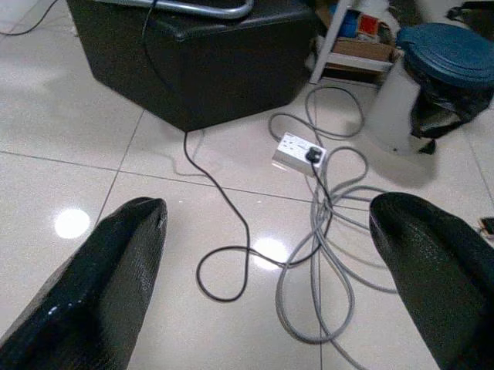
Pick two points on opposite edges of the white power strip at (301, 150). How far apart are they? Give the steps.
True size: about 9.2 cm
Opposite edges: (294, 169), (306, 140)
Size in pixels = sqrt((306 - 294)^2 + (169 - 140)^2) = 31 px
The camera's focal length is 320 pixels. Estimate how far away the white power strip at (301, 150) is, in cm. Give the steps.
Depth = focal length * true size / size in pixels = 320 * 9.2 / 31 = 95.0 cm
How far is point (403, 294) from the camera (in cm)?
9.1
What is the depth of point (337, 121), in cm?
105.8
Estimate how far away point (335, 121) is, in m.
1.06
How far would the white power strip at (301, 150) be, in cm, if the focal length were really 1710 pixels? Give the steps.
Depth = focal length * true size / size in pixels = 1710 * 9.2 / 31 = 507.5 cm
